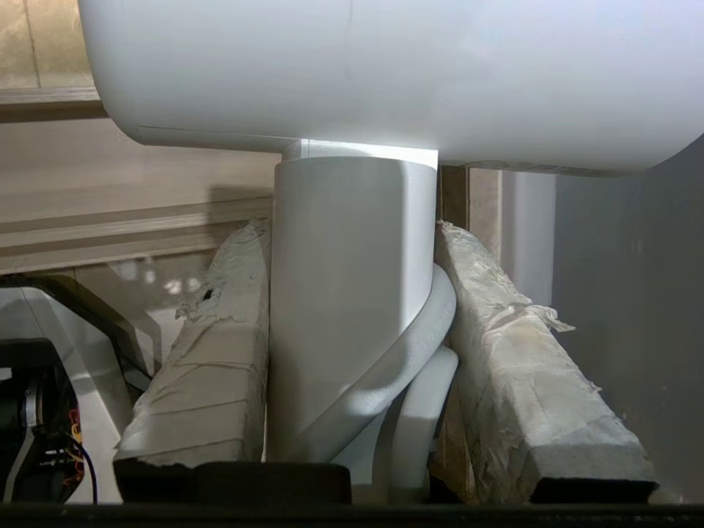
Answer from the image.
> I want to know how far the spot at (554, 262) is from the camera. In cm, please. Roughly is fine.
Its depth is about 64 cm.
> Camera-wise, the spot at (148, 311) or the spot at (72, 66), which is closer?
It's the spot at (72, 66).
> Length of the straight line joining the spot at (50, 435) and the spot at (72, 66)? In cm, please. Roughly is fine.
About 70 cm.
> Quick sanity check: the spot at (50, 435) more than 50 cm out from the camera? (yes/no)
yes
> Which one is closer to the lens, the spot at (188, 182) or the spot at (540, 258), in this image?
Should be the spot at (540, 258).
